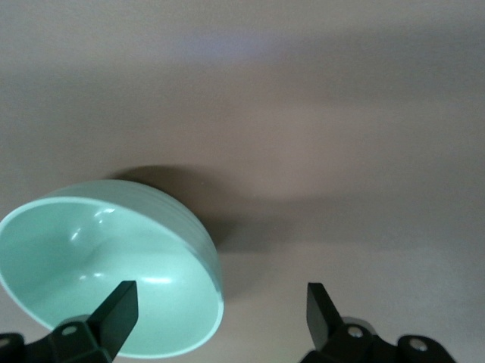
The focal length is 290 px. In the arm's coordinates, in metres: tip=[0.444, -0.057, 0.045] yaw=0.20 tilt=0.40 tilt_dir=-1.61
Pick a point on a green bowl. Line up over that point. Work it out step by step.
Green bowl: pixel (92, 236)
Going straight down, the gripper lands at: (225, 289)
Gap right in the picture ≈ -0.107 m
Gap up in the picture ≈ -0.007 m (as if seen from straight overhead; perspective puts the point's pixel above the landing spot)
Picture right, in the arm's axes = (cos(yaw), sin(yaw)) = (cos(0.20), sin(0.20)) = (0.980, 0.199)
Picture up, in the arm's axes = (-sin(yaw), cos(yaw)) = (-0.199, 0.980)
Move = gap right × picture right + gap up × picture up = -0.107 × (0.980, 0.199) + (-0.007) × (-0.199, 0.980) = (-0.103, -0.028) m
Goal = tip + move = (0.444, -0.057) + (-0.103, -0.028) = (0.341, -0.085) m
Length of the move = √((-0.103)² + (-0.028)²) = 0.107 m
Lined up to begin with (within 0.02 m)? 0.107 ≥ 0.02, so no
